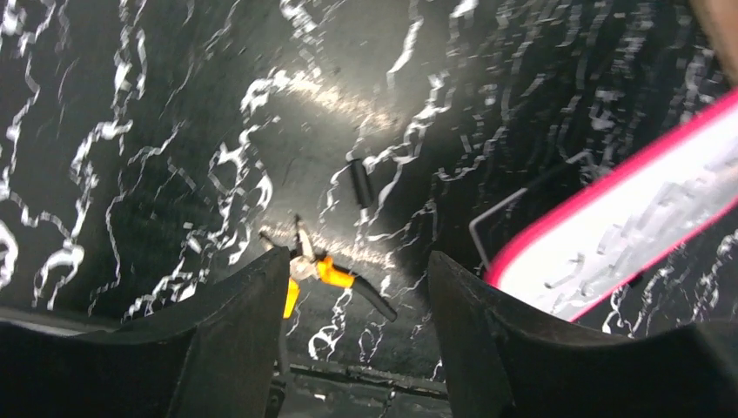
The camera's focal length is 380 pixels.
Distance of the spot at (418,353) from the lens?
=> 385 millimeters.
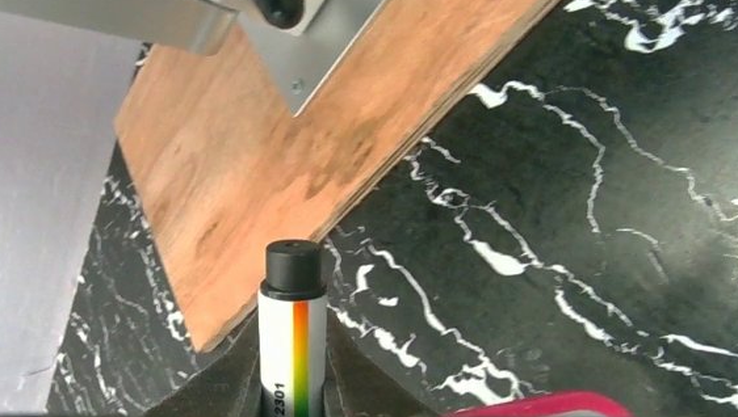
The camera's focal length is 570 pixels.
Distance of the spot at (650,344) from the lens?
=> 213 millimeters.
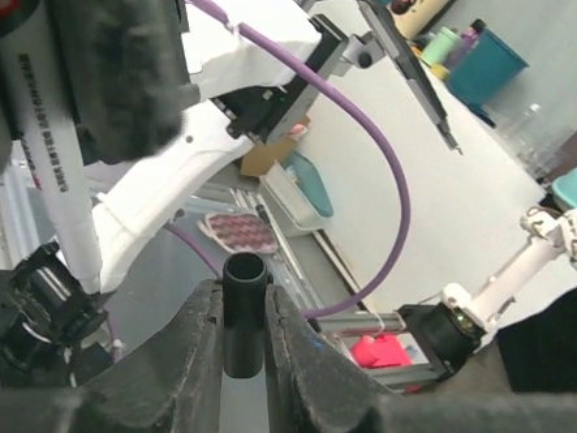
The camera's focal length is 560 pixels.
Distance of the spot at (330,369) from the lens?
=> 86 millimeters.
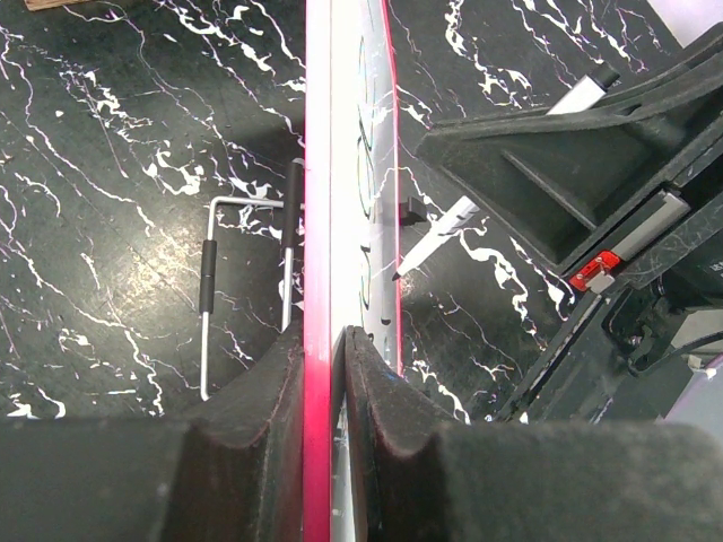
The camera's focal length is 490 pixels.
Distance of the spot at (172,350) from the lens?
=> 340 millimeters.
